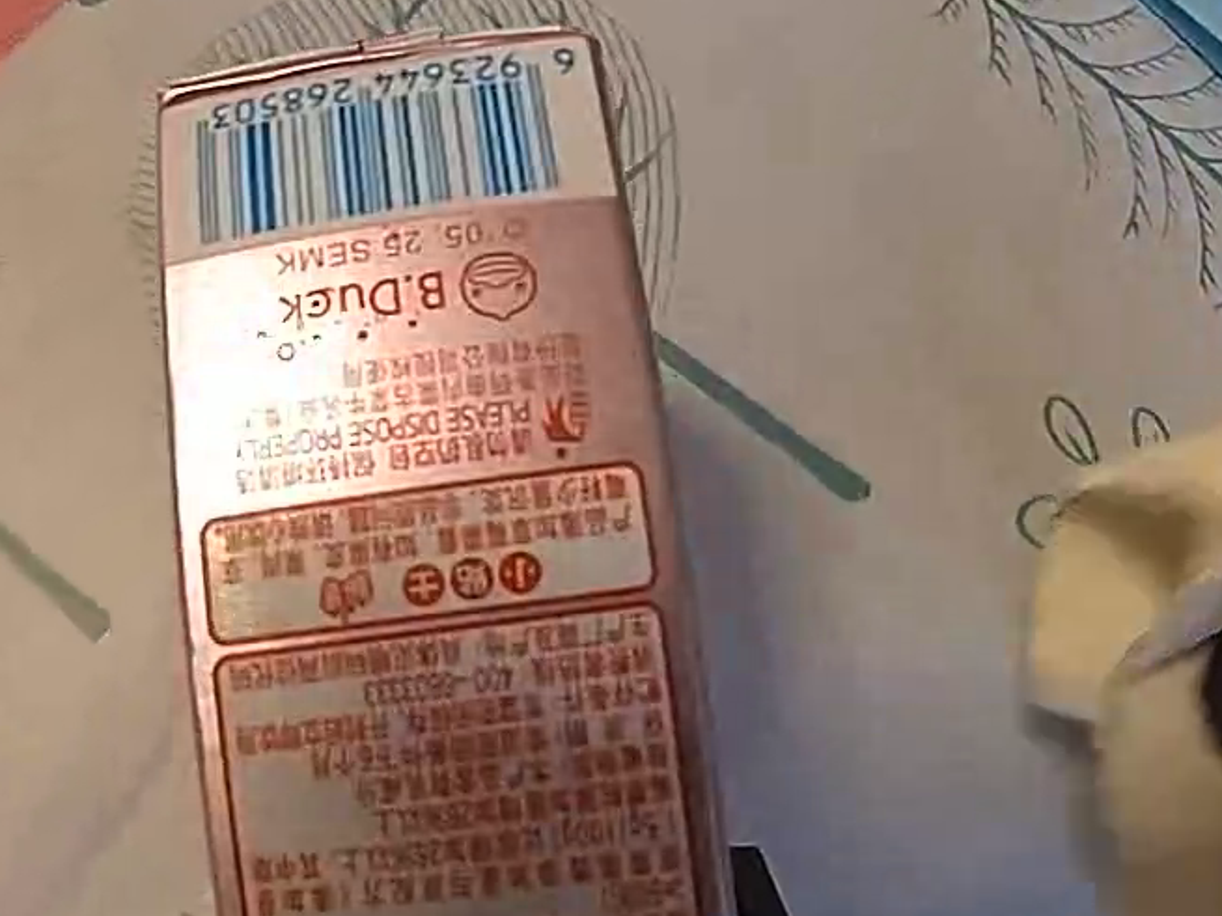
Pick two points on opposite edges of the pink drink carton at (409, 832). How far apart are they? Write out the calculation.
Physical size ~ 3.5 cm
Edge pixels: (211, 860), (706, 791)
Size in pixels = sqrt((706 - 211)**2 + (860 - 791)**2) = 500 px
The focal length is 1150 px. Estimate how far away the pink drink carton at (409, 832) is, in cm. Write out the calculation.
Depth = focal length * physical size / size in pixels = 1150 * 3.5 / 500 = 8.1 cm
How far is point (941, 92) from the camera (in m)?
0.179
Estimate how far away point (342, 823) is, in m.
0.078
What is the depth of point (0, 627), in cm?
15.1
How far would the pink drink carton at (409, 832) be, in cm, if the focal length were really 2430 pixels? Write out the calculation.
Depth = focal length * physical size / size in pixels = 2430 * 3.5 / 500 = 17.0 cm
